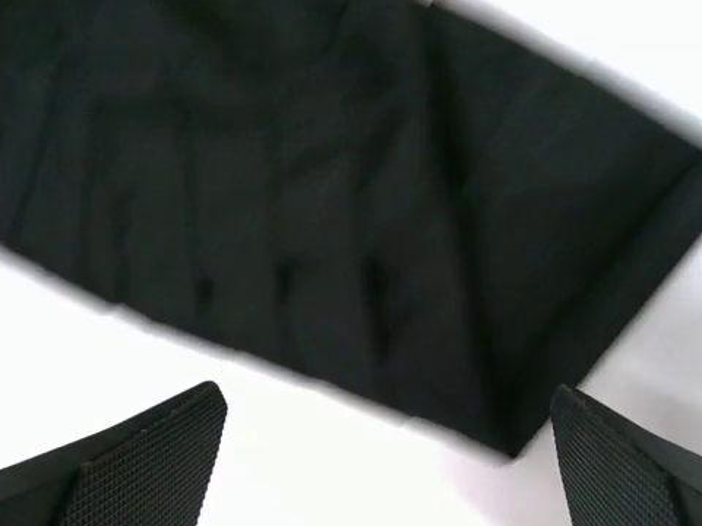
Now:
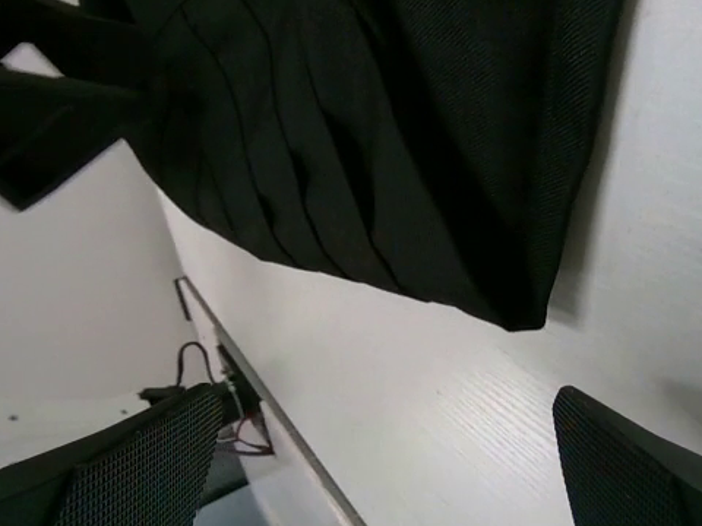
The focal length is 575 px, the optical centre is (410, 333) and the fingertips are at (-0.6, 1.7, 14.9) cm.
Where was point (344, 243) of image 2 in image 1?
[334, 351]
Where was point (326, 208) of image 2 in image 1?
[321, 317]
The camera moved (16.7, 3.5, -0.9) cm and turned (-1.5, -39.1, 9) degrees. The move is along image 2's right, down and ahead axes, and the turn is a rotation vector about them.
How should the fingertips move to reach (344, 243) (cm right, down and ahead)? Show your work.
In image 1: (334, 351)
Lens distortion: small
Corrected for the turn = (334, 351) rotated by (1.5, 39.1, -9) degrees = (765, 315)
Parallax in x = 765 − 344 = 421 px
Pixels from centre = 765 − 410 = 355 px
Depth = (focal length × move right − pixels from centre × move ahead) ÷ parallax = (575 × 16.7 − 355 × (-0.9)) ÷ 421 = (9602.5 − (-319.5)) ÷ 421 = 9922 ÷ 421 = 23.6 cm
Right of the camera = (x − centre x) × depth ÷ focal length = (344 − 410) × 23.6 ÷ 575 = -2.7 cm
Down from the camera = (y − centre y) × depth ÷ focal length = (243 − 333) × 23.6 ÷ 575 = -3.7 cm
From the fingertips = (right, down, depth) − fingertips = (-2.7, -3.7, 23.6) − (-0.6, 1.7, 14.9) = (-2.1, -5.4, 8.7) cm
Is that point where the fingertips would close? no
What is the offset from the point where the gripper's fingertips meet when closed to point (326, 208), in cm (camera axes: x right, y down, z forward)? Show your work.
In image 1: (321, 317)
Lens distortion: small
Corrected for the turn = (321, 317) rotated by (1.5, 39.1, -9) degrees = (741, 279)
Parallax in x = 741 − 326 = 415 px
Pixels from centre = 741 − 410 = 331 px
Depth = (focal length × move right − pixels from centre × move ahead) ÷ parallax = (575 × 16.7 − 331 × (-0.9)) ÷ 415 = (9602.5 − (-297.9)) ÷ 415 = 9900.4 ÷ 415 = 23.9 cm
Right of the camera = (x − centre x) × depth ÷ focal length = (326 − 410) × 23.9 ÷ 575 = -3.5 cm
Down from the camera = (y − centre y) × depth ÷ focal length = (208 − 333) × 23.9 ÷ 575 = -5.2 cm
From the fingertips = (right, down, depth) − fingertips = (-3.5, -5.2, 23.9) − (-0.6, 1.7, 14.9) = (-2.9, -6.9, 9.0) cm
Is that point where the fingertips would close? no
